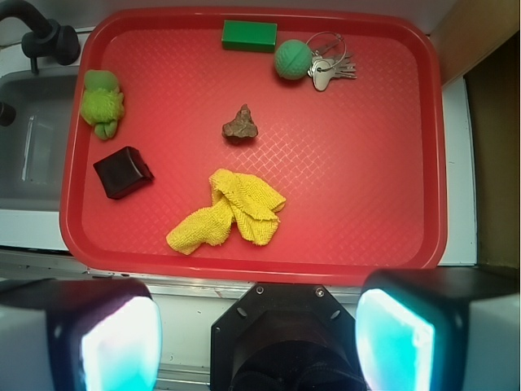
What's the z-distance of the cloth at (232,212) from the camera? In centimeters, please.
About 26.0 centimeters
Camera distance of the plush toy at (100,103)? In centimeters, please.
About 27.9 centimeters
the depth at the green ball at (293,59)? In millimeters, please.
About 280 millimeters
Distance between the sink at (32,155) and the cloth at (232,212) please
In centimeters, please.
About 25.8 centimeters
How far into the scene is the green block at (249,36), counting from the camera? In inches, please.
About 11.7 inches
